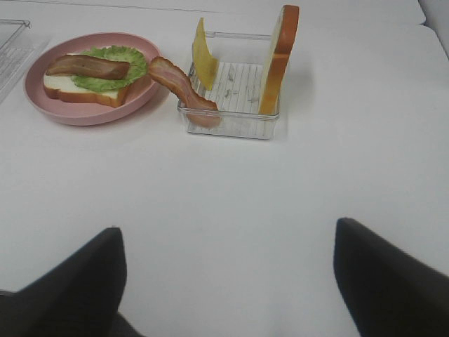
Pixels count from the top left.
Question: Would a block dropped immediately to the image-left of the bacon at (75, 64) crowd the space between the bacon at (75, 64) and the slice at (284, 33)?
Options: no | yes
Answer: no

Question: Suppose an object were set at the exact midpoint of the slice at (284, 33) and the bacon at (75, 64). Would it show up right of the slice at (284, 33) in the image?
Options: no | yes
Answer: no

